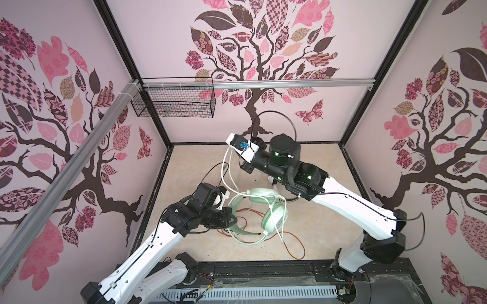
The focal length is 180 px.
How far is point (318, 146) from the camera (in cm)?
119.5
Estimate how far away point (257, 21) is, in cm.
74.8
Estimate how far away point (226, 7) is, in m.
0.709
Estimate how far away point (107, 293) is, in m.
0.383
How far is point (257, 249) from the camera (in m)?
0.821
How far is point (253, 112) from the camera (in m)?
1.104
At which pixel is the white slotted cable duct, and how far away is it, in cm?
(247, 293), 71.8 cm
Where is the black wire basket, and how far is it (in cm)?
(171, 97), 96.2 cm
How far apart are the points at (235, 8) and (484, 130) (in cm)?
90.6
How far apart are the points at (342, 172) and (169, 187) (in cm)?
100.7
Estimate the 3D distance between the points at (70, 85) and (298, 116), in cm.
103.7
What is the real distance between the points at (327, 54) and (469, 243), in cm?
86.5
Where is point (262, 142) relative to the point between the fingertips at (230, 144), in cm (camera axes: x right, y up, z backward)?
9.8, -0.1, 4.9
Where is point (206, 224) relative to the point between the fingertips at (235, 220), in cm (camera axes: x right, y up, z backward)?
-8.3, 3.0, 12.6
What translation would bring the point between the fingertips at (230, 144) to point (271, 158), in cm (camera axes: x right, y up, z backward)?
11.1, -4.8, 13.4
